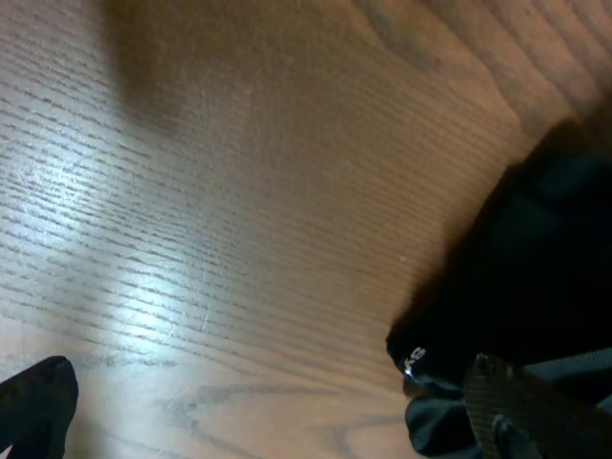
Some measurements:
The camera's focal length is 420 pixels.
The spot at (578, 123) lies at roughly 21.7 centimeters from the camera.
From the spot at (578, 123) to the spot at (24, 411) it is 25.3 centimeters.
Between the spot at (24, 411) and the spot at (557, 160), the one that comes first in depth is the spot at (24, 411).
